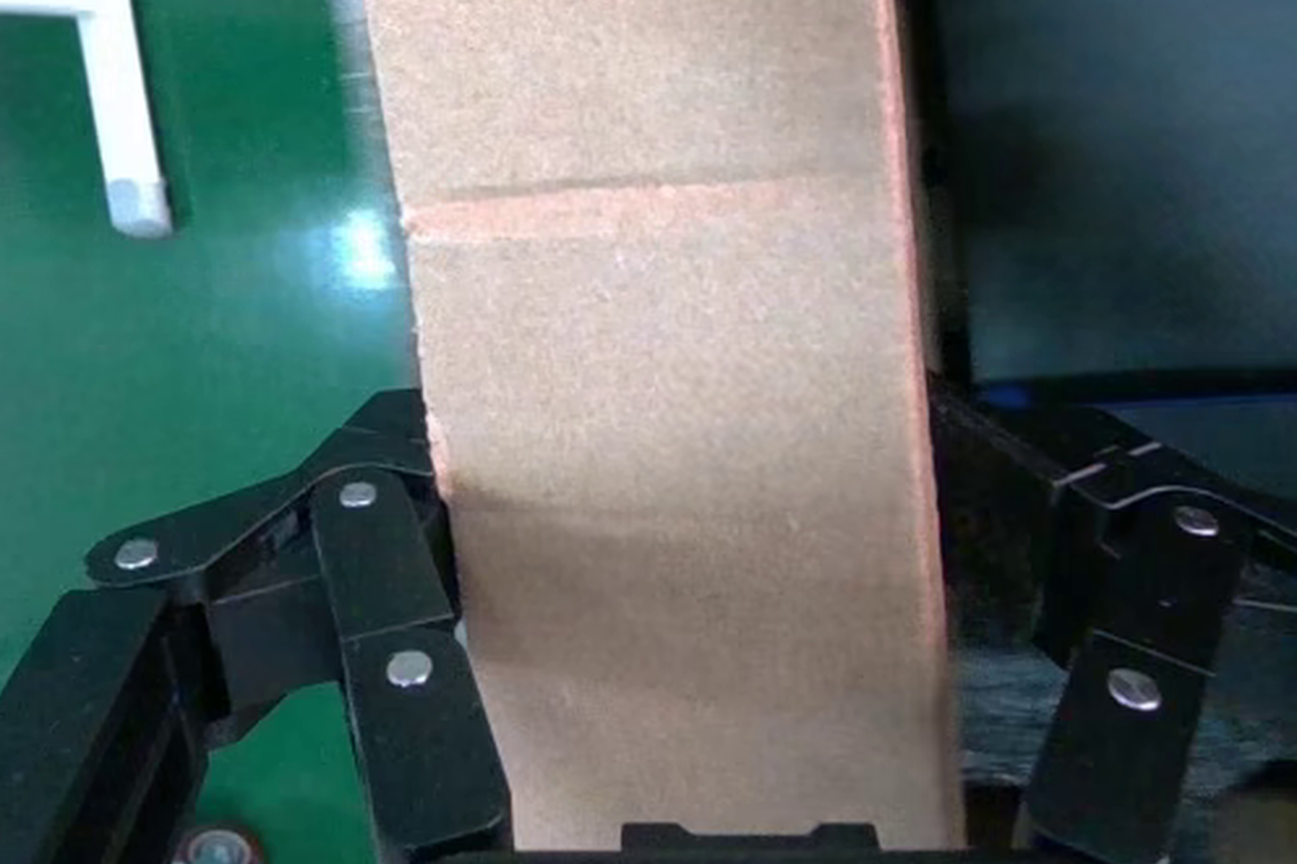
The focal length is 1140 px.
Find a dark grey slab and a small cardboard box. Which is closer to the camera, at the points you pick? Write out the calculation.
Dark grey slab: at (1264, 69), depth ~ 32.9 cm
Small cardboard box: at (661, 358), depth ~ 12.1 cm
Comparison: 12.1 < 32.9
Closer: small cardboard box
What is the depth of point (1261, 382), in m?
0.349
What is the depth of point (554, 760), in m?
0.133
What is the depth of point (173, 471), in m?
1.303
